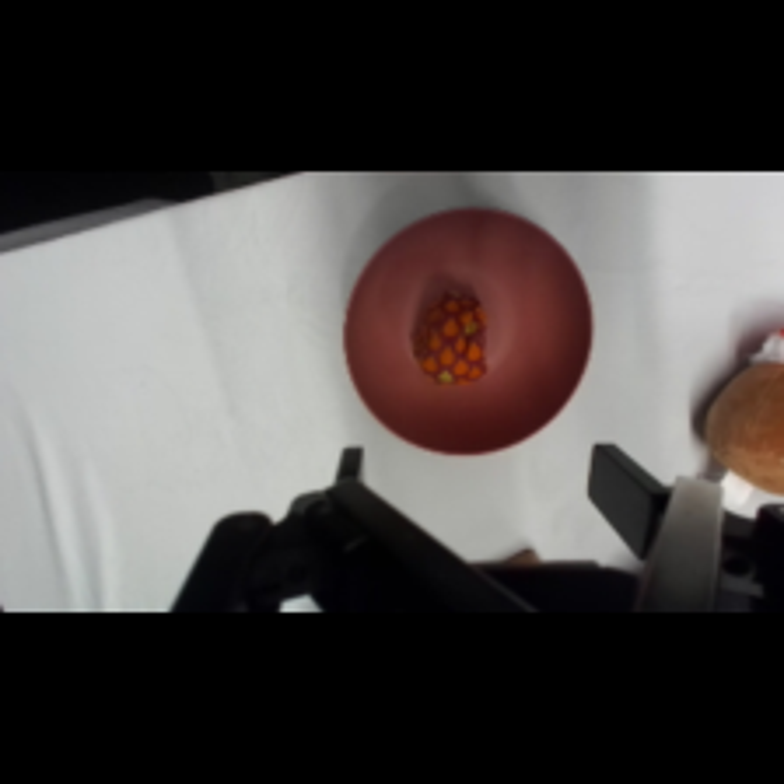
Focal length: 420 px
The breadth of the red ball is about 0.048 metres.
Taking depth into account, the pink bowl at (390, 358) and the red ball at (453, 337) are 0.066 metres apart.
